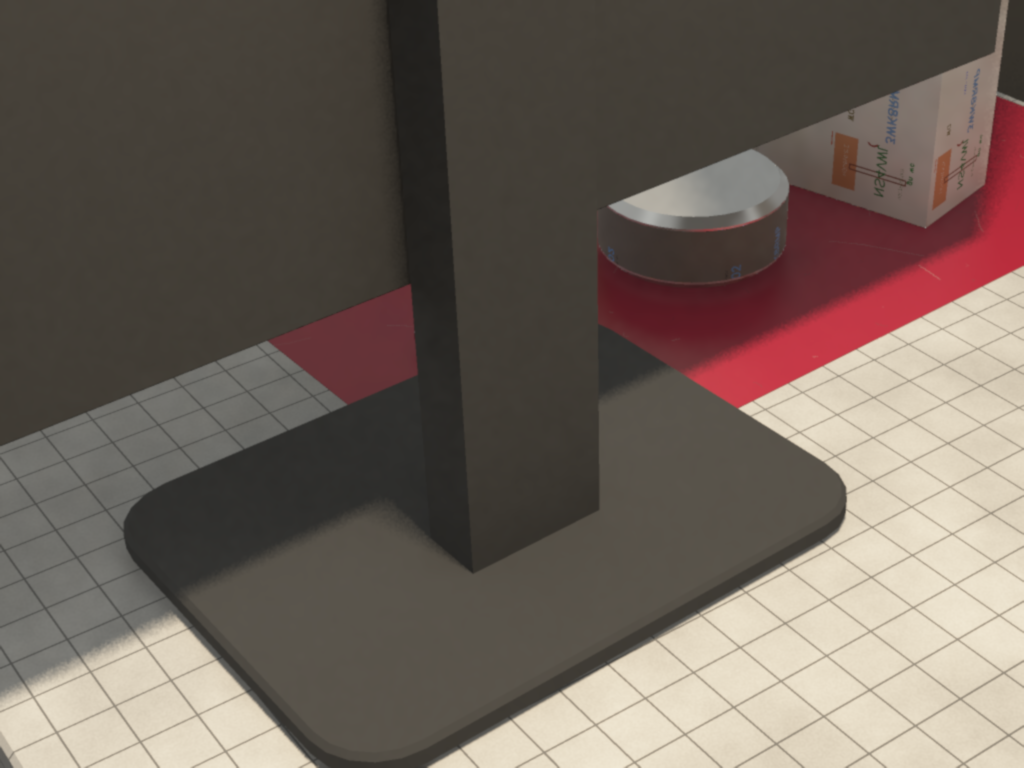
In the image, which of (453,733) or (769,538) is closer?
(453,733)

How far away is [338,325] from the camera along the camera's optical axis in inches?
28.71

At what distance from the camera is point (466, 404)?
536 mm

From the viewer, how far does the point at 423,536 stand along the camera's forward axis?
0.590 metres

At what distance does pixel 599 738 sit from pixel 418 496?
0.416ft

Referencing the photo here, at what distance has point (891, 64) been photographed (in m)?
0.635

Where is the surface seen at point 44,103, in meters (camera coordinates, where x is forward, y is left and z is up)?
(0.434, 0.119, 0.071)

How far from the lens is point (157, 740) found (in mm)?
527

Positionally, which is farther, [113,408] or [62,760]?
[113,408]

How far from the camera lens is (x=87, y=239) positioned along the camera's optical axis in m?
0.458

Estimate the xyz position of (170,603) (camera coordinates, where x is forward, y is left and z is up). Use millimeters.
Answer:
(581, 116, -75)

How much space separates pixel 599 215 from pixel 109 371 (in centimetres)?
32.7

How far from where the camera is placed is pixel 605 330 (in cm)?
69.9

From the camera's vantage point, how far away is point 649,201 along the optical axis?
0.739m

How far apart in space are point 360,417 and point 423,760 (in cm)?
17.6

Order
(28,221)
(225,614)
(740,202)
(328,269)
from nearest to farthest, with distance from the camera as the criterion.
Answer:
(28,221)
(328,269)
(225,614)
(740,202)

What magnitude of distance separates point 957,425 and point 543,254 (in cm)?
21.0

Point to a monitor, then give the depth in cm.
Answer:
(468, 196), 49.9 cm
